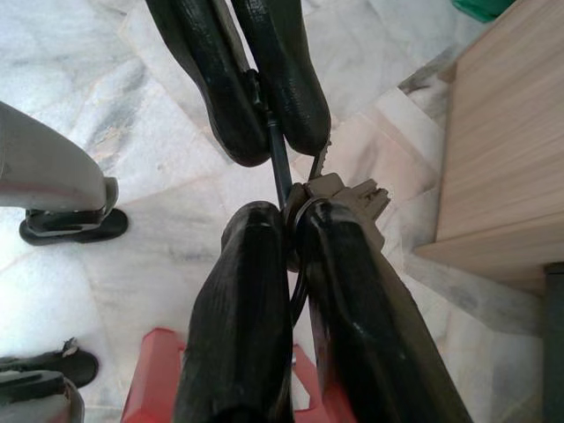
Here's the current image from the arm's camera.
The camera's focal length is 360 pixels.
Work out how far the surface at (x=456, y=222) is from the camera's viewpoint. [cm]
Around 80.2 centimetres.

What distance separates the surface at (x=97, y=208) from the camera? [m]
I'd estimate 0.452 metres.

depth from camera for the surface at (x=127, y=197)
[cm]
The camera is 75.7 centimetres from the surface at (x=127, y=197).

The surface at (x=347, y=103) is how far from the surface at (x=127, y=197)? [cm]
I get 60.6 centimetres.

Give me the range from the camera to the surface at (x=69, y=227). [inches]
About 18.1 inches from the camera.

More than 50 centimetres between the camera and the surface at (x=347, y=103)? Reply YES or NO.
YES.

